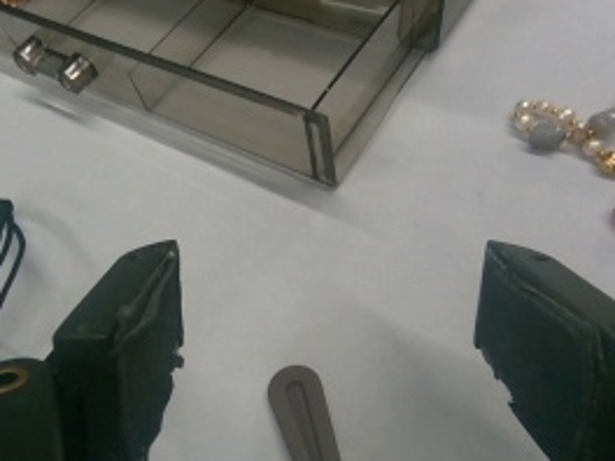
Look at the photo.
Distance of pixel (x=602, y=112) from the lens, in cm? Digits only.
15.4
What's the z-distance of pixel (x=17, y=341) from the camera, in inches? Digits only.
5.5
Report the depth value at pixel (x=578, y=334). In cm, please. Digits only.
6.7
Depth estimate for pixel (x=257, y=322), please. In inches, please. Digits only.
5.3
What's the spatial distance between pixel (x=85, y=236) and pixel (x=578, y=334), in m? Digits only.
0.140
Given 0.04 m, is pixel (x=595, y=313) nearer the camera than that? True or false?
False
